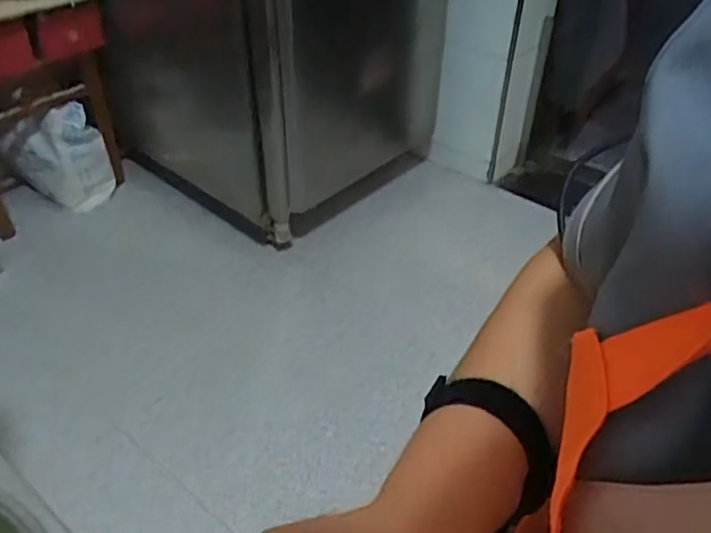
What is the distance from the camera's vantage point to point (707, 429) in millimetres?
237

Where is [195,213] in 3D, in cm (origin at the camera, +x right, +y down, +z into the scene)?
(-40.7, -13.4, 163.2)

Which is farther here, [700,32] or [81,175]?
[81,175]

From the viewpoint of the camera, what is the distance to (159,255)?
1608 millimetres

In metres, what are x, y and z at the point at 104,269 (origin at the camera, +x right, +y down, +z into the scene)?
(-0.634, 0.008, 1.611)

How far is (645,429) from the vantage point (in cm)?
24.2

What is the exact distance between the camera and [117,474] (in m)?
1.175

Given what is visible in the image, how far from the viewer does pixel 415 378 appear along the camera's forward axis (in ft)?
4.144

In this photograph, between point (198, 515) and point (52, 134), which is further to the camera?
point (52, 134)

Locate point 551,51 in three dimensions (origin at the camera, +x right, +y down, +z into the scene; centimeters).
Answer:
(51.6, -56.9, 173.0)

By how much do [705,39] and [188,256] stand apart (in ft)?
4.831

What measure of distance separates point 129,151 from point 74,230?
244 mm

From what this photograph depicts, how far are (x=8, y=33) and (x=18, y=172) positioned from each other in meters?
0.331

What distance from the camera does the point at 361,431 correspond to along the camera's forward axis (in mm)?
1147

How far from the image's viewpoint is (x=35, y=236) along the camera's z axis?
5.131 feet

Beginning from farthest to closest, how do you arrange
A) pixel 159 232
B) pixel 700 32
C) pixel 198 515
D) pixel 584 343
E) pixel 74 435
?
pixel 159 232, pixel 74 435, pixel 198 515, pixel 584 343, pixel 700 32

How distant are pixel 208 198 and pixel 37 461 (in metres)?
0.743

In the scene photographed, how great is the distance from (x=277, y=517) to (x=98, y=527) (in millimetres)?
297

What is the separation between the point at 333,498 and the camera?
3.538 ft

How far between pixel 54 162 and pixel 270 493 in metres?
1.029

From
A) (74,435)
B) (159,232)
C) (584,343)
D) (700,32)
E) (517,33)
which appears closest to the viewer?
(700,32)

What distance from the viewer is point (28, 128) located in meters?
1.515

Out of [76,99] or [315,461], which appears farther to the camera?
[76,99]
